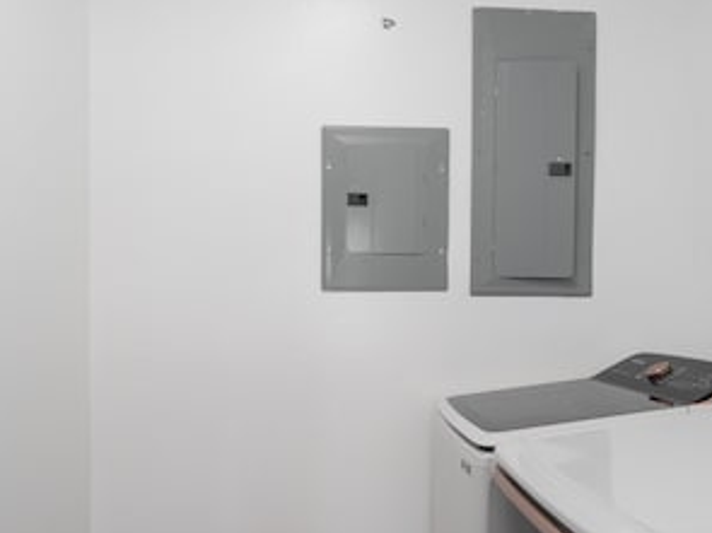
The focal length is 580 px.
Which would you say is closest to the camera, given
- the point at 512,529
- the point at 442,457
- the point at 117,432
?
the point at 512,529

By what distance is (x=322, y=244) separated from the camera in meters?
1.76

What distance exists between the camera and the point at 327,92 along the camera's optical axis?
5.83 feet

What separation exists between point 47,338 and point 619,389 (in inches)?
58.1

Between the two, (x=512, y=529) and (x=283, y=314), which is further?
(x=283, y=314)

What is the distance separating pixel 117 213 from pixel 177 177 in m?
0.20

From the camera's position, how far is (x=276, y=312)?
1.76 meters

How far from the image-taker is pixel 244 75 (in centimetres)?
178

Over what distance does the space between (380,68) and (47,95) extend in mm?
895

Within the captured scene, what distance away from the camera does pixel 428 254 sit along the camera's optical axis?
1760 millimetres

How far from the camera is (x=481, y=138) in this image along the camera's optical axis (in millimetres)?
1770

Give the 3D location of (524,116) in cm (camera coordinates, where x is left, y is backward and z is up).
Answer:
(-53, -178, 46)

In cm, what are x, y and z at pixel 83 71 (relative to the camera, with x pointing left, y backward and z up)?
(77, -176, 55)

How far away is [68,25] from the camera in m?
1.68

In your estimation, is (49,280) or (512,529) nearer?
(512,529)

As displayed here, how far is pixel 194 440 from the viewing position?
1739 mm

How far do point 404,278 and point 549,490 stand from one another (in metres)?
1.01

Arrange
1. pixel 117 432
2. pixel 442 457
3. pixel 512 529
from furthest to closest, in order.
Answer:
pixel 117 432 → pixel 442 457 → pixel 512 529

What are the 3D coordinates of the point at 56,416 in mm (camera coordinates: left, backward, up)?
(768, -1553, -394)

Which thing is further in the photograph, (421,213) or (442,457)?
(421,213)

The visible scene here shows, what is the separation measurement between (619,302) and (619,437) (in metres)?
0.90

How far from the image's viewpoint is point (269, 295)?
1763 mm

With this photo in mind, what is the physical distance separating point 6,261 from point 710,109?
1947 millimetres
